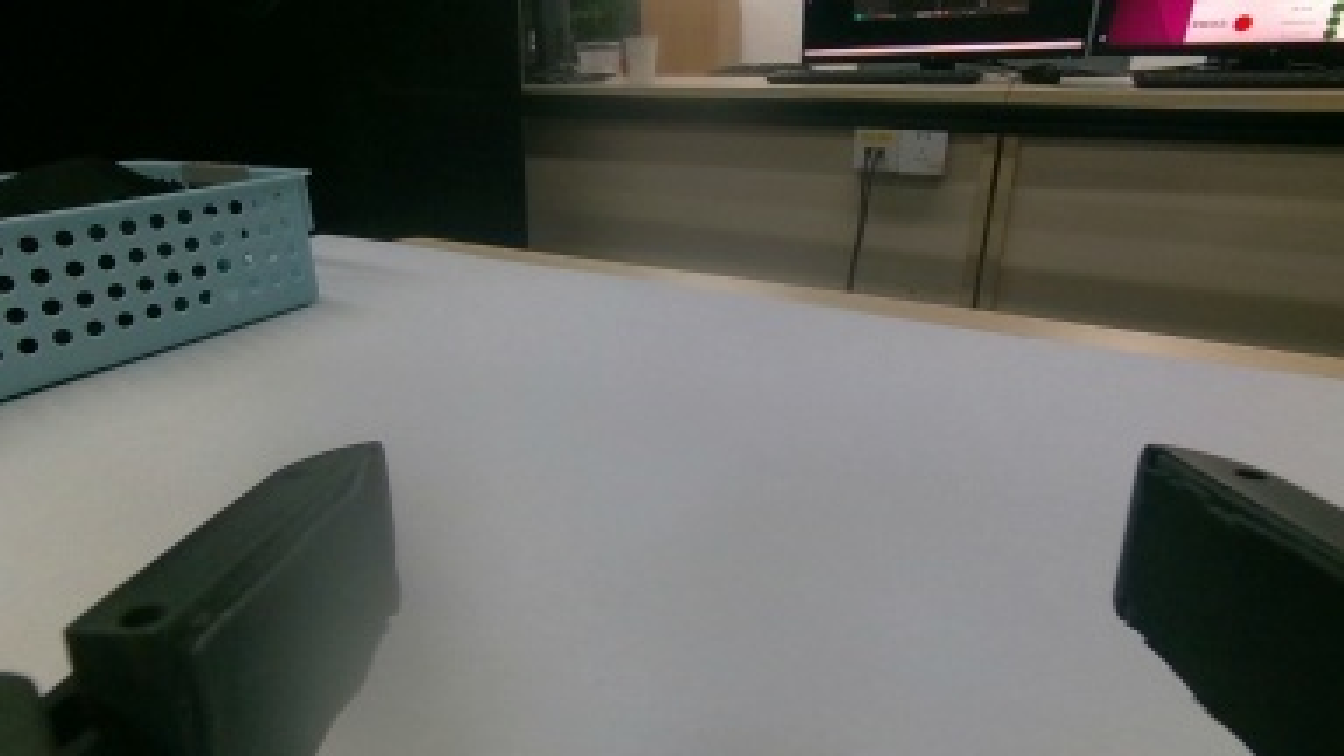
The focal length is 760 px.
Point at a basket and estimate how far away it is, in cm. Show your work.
Pixel: (99, 285)
Edge pixels: (98, 204), (144, 355)
Size in pixels = sqrt((144 - 98)**2 + (355 - 204)**2) = 158 px
Physical size ~ 8.0 cm
Depth = focal length * physical size / size in pixels = 760 * 8.0 / 158 = 38.5 cm
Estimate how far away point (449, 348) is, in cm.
42.5
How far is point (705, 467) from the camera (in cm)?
30.2
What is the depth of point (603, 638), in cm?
21.7
